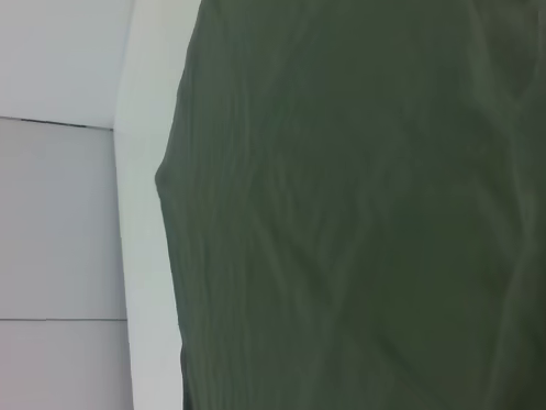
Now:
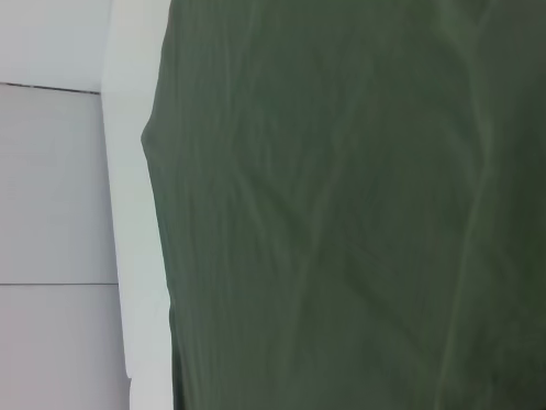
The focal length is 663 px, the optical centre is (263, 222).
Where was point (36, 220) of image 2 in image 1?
[46, 255]
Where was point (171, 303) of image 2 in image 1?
[183, 345]
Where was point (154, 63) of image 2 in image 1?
[169, 104]
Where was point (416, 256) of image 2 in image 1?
[450, 323]
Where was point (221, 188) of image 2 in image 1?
[238, 234]
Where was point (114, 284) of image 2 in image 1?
[123, 320]
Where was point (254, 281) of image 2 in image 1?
[273, 332]
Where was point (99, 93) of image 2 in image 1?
[112, 130]
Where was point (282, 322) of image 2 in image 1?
[304, 377]
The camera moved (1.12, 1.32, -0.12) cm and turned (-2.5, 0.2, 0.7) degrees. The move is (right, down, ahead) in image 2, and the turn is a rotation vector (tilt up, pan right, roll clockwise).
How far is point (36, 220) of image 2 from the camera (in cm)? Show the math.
In image 1: (46, 255)
Lens distortion: small
Without the rotation = (46, 255) rotated by (2.5, -0.2, -0.7) degrees = (44, 229)
Disparity in y = 229 - 220 = 9 px, too small to triangulate
Depth ≈ 104.6 cm
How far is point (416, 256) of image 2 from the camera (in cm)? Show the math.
In image 1: (450, 323)
Lens distortion: small
Without the rotation = (450, 323) rotated by (2.5, -0.2, -0.7) degrees = (448, 291)
Disparity in y = 291 - 256 = 35 px
Pixels from centre = 291 - 222 = 69 px
Depth = (focal length · move down - pixels from centre · move ahead) / disparity = (663 · 1.32 - 69 · (-0.12)) / 35 = (875.16 - (-8.28)) / 35 = 883.44 / 35 = 25.2 cm
